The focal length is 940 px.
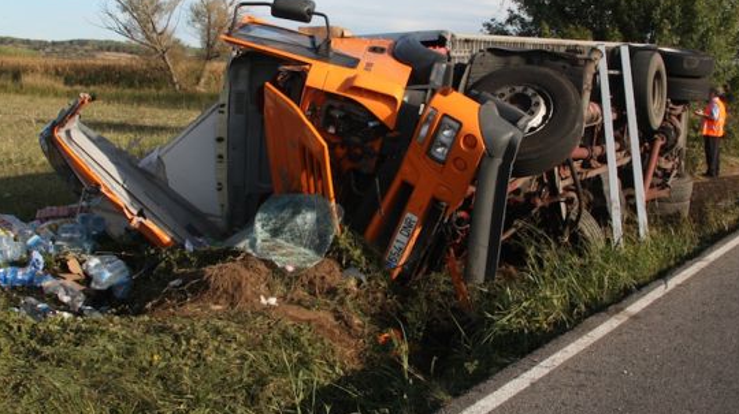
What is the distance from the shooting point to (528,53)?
7584 millimetres

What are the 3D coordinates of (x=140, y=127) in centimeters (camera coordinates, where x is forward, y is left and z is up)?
(2262, 558, 193)

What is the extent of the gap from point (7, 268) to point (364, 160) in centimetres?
266

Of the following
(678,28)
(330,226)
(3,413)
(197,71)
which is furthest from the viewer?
(197,71)

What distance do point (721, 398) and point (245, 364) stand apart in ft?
7.66

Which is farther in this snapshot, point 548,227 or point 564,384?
point 548,227

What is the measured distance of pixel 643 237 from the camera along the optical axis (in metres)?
7.91

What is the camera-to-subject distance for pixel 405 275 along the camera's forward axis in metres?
6.35

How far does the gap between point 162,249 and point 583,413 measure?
3.56 metres

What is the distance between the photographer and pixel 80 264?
6970 mm

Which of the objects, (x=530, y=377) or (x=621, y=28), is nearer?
(x=530, y=377)

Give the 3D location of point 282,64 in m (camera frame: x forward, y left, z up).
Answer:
(6.87, 0.64, 1.05)

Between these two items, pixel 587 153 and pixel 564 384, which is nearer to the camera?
pixel 564 384

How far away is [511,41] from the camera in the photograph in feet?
29.2

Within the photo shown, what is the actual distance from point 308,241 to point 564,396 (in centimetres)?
222

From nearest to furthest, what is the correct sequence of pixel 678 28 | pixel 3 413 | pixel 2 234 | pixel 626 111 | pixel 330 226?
pixel 3 413 < pixel 330 226 < pixel 2 234 < pixel 626 111 < pixel 678 28

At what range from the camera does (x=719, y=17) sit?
17.7 m

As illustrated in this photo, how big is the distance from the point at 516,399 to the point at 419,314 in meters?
1.60

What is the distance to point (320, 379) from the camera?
16.2 ft

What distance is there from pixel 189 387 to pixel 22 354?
89 centimetres

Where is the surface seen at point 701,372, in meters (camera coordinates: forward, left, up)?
(4.98, -1.72, -0.86)

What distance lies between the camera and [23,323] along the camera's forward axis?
4.92 metres

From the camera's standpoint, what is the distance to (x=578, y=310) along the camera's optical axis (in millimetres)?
6072
